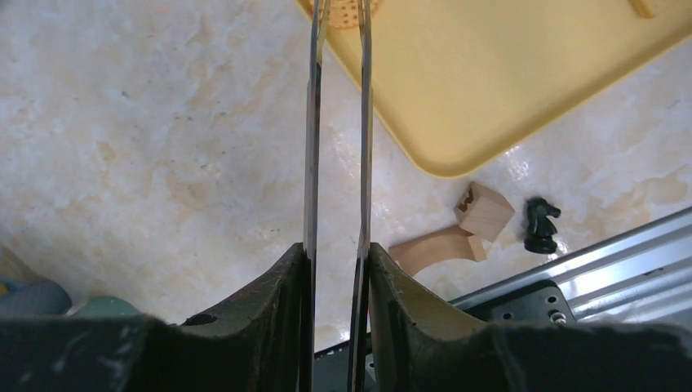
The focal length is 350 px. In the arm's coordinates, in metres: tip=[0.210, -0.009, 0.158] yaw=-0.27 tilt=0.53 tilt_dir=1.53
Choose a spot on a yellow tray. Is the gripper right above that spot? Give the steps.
Yellow tray: pixel (489, 64)
Where the gripper would land: (364, 160)
Gap right in the image ≈ 0.086 m
Gap up in the image ≈ 0.074 m
Image right, in the arm's axes = (cos(yaw), sin(yaw)) = (cos(-0.27), sin(-0.27)) = (0.964, -0.267)
Image up, in the arm's axes = (-sin(yaw), cos(yaw)) = (0.267, 0.964)
Move = gap right * image right + gap up * image up = 0.086 * (0.964, -0.267) + 0.074 * (0.267, 0.964) = (0.103, 0.048) m
Target = tip + move = (0.210, -0.009) + (0.103, 0.048) = (0.313, 0.039) m
Length of the move = sqrt(0.103^2 + 0.048^2) = 0.114 m
Lined up (within 0.02 m)? 0.114 >= 0.02, so no
